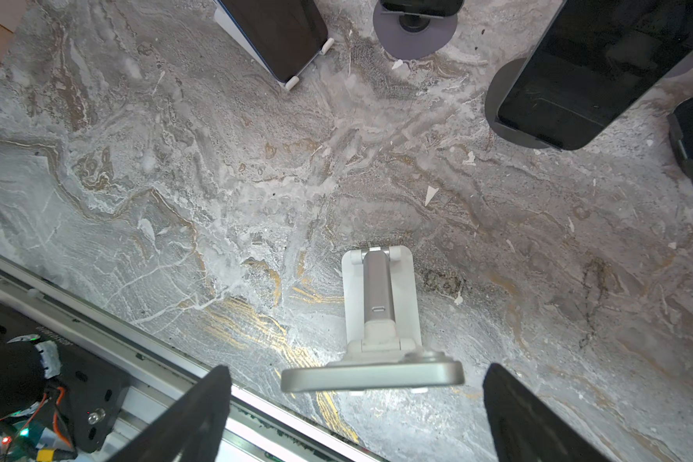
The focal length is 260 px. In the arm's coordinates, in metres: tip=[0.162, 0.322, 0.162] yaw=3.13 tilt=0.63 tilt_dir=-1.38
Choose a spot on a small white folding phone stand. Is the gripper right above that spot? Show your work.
Small white folding phone stand: pixel (379, 300)
Spot straight below the gripper: (354, 376)
Offset right in the image ≈ 0.005 m
Offset up in the image ≈ 0.016 m
Image right, in the arm's axes = (cos(yaw), sin(yaw)) = (cos(3.13), sin(3.13)) = (-1.000, 0.012)
Image up, in the arm's axes = (-sin(yaw), cos(yaw)) = (-0.012, -1.000)
Move = offset right · image right + offset up · image up = 0.005 · (-1.000, 0.012) + 0.016 · (-0.012, -1.000) = (-0.005, -0.016) m
New position = tip + move = (0.162, 0.322) + (-0.005, -0.016) = (0.157, 0.306) m
Distance to move = √((-0.005)² + (-0.016)²) = 0.017 m
Lined up (within 0.02 m)? 0.017 < 0.02, so yes
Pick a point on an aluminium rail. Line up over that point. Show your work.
Aluminium rail: pixel (170, 357)
Spot straight below the gripper: (354, 376)
Offset right in the image ≈ -0.207 m
Offset up in the image ≈ -0.042 m, ignoring height (the point only appears above the landing spot because of the viewpoint)
Image right, in the arm's axes = (cos(yaw), sin(yaw)) = (cos(3.13), sin(3.13)) = (-1.000, 0.012)
Image up, in the arm's axes = (-sin(yaw), cos(yaw)) = (-0.012, -1.000)
Move = offset right · image right + offset up · image up = -0.207 · (-1.000, 0.012) + (-0.042) · (-0.012, -1.000) = (0.208, 0.040) m
New position = tip + move = (0.162, 0.322) + (0.208, 0.040) = (0.370, 0.362) m
Distance to move = √(0.208² + 0.040²) = 0.212 m
Already lined up (within 0.02 m)? 0.212 ≥ 0.02, so no
